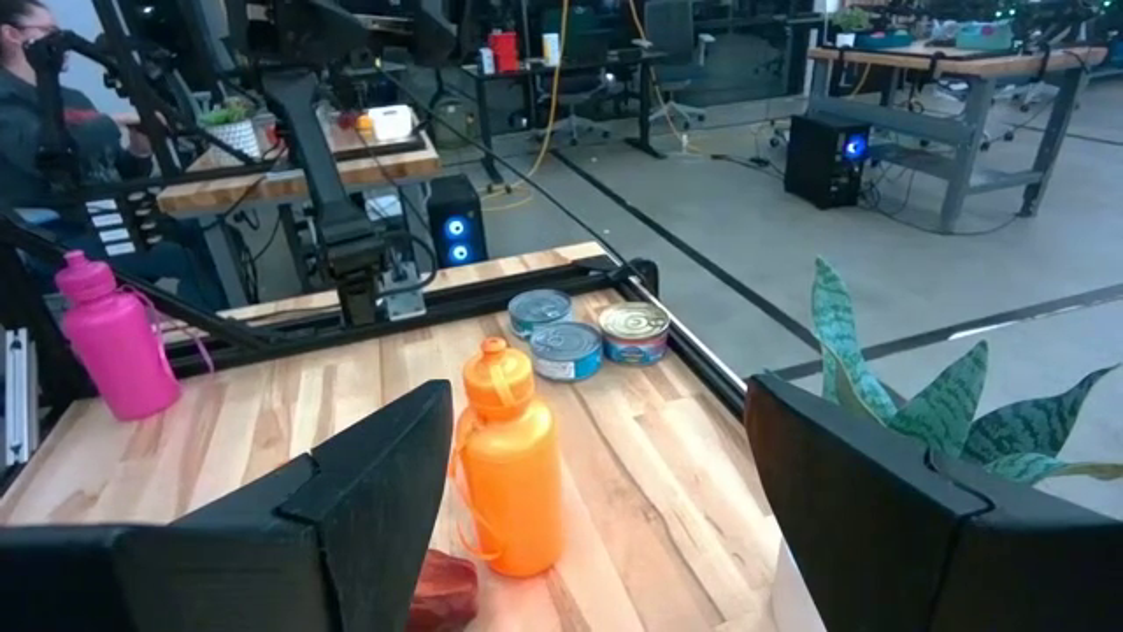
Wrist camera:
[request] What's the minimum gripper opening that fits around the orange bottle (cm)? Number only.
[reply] 6.7
